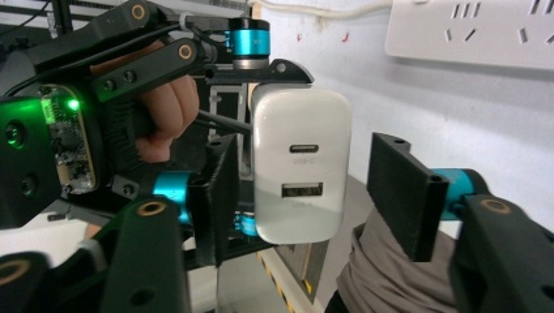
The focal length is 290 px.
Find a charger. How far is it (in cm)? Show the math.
Pixel: (301, 163)
Edge pixels: (254, 164), (348, 164)
Apparent size = 348 - 254 = 94 px
Physical size: about 3.6 cm
Depth = focal length * physical size / apparent size = 290 * 3.6 / 94 = 11.1 cm
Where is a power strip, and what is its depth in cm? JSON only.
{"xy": [469, 31], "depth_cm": 17.6}
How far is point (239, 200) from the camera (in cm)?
12.8
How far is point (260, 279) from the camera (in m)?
2.355
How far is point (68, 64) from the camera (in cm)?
12.3
